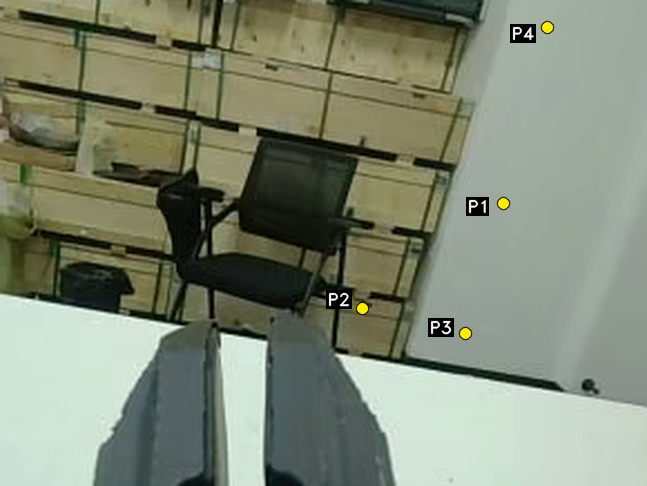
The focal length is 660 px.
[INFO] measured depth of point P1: 8.4 ft
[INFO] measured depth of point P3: 8.7 ft
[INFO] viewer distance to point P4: 8.2 ft
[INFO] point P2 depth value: 9.4 ft
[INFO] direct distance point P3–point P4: 3.6 ft
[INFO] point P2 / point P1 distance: 2.3 ft
